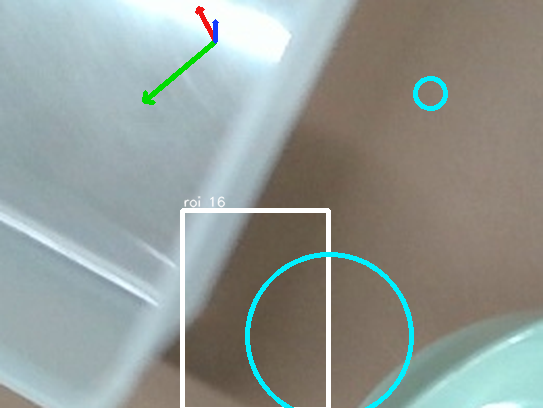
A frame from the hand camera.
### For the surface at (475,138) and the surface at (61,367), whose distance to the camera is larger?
surface at (475,138)

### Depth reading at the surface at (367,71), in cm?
31.6

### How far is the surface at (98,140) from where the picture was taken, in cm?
33.8

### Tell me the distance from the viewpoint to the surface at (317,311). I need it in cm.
32.5

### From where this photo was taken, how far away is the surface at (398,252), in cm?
31.7

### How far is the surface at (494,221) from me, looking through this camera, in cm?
30.9

